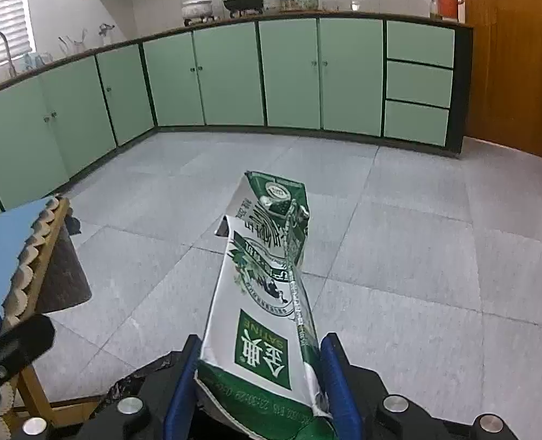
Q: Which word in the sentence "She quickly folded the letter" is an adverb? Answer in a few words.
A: Quickly
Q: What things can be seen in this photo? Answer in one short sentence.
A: There is a green and white package, black gripper parts, pale green cabinets with a countertop, and a grey tiled floor.
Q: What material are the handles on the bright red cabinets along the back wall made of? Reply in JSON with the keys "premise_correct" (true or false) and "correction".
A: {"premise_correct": false, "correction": "The cabinets along the back wall are pale green, not bright red."}
Q: Where along the depth axis is the flattened milk carton near (x=267, y=299), counting from the camera (metres)?
A: 0.12 meters
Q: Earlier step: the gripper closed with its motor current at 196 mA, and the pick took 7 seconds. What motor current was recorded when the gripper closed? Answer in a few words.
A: 196 mA
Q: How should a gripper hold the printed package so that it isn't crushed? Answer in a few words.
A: With a gentle, even grip
